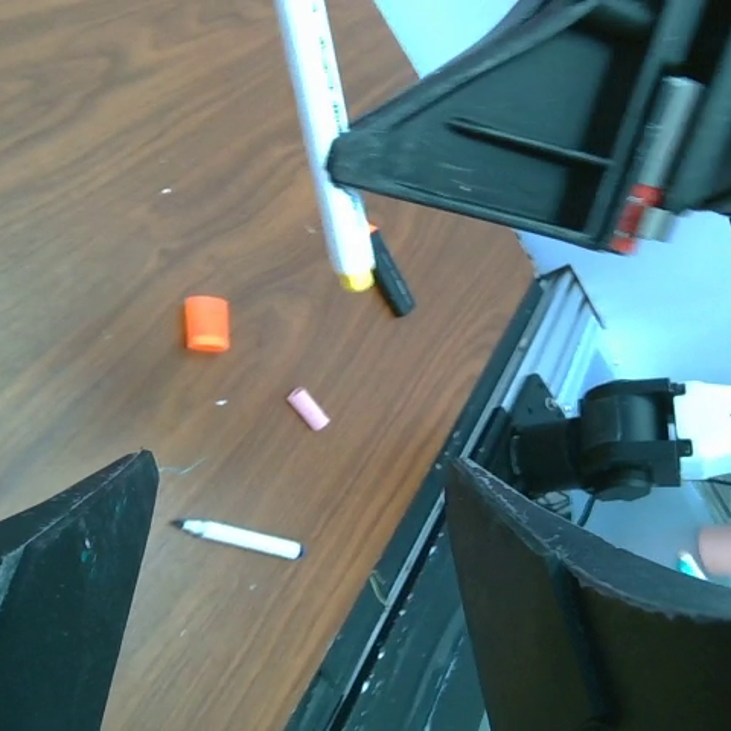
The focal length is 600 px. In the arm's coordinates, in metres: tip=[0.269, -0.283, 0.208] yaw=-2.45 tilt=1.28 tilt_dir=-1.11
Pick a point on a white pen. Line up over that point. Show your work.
White pen: pixel (204, 529)
Going straight down, the gripper lands at: (64, 529)
Gap right in the image ≈ 0.074 m
Gap up in the image ≈ 0.005 m
Image right, in the arm's axes = (cos(yaw), sin(yaw)) = (cos(-2.45), sin(-2.45)) = (-0.770, -0.638)
Image up, in the arm's axes = (-sin(yaw), cos(yaw)) = (0.638, -0.770)
Move = gap right * image right + gap up * image up = 0.074 * (-0.770, -0.638) + 0.005 * (0.638, -0.770) = (-0.054, -0.051) m
Goal = tip + move = (0.269, -0.283) + (-0.054, -0.051) = (0.215, -0.334) m
Distance to move = sqrt((-0.054)^2 + (-0.051)^2) = 0.074 m
Lined up already (within 0.02 m)? 0.074 >= 0.02, so no
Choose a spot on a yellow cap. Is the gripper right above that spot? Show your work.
Yellow cap: pixel (357, 282)
Going straight down, the gripper lands at: (64, 529)
Gap right in the image ≈ 0.021 m
Gap up in the image ≈ 0.059 m
Image right, in the arm's axes = (cos(yaw), sin(yaw)) = (cos(-2.45), sin(-2.45)) = (-0.770, -0.638)
Image up, in the arm's axes = (-sin(yaw), cos(yaw)) = (0.638, -0.770)
Move = gap right * image right + gap up * image up = 0.021 * (-0.770, -0.638) + 0.059 * (0.638, -0.770) = (0.021, -0.059) m
Goal = tip + move = (0.269, -0.283) + (0.021, -0.059) = (0.290, -0.342) m
Distance to move = sqrt(0.021^2 + (-0.059)^2) = 0.063 m
Lined up (within 0.02 m)? 0.063 >= 0.02, so no
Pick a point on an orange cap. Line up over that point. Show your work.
Orange cap: pixel (207, 312)
Going straight down, the gripper lands at: (64, 529)
Gap right in the image ≈ 0.060 m
Gap up in the image ≈ 0.130 m
Image right, in the arm's axes = (cos(yaw), sin(yaw)) = (cos(-2.45), sin(-2.45)) = (-0.770, -0.638)
Image up, in the arm's axes = (-sin(yaw), cos(yaw)) = (0.638, -0.770)
Move = gap right * image right + gap up * image up = 0.060 * (-0.770, -0.638) + 0.130 * (0.638, -0.770) = (0.037, -0.138) m
Goal = tip + move = (0.269, -0.283) + (0.037, -0.138) = (0.306, -0.421) m
Distance to move = sqrt(0.037^2 + (-0.138)^2) = 0.143 m
Lined up already (within 0.02 m)? 0.143 >= 0.02, so no
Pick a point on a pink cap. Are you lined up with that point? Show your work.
Pink cap: pixel (312, 414)
Going straight down, the gripper lands at: (64, 529)
Gap right in the image ≈ 0.148 m
Gap up in the image ≈ 0.084 m
Image right, in the arm's axes = (cos(yaw), sin(yaw)) = (cos(-2.45), sin(-2.45)) = (-0.770, -0.638)
Image up, in the arm's axes = (-sin(yaw), cos(yaw)) = (0.638, -0.770)
Move = gap right * image right + gap up * image up = 0.148 * (-0.770, -0.638) + 0.084 * (0.638, -0.770) = (-0.060, -0.159) m
Goal = tip + move = (0.269, -0.283) + (-0.060, -0.159) = (0.209, -0.442) m
Distance to move = sqrt((-0.060)^2 + (-0.159)^2) = 0.170 m
Lined up (within 0.02 m)? 0.170 >= 0.02, so no
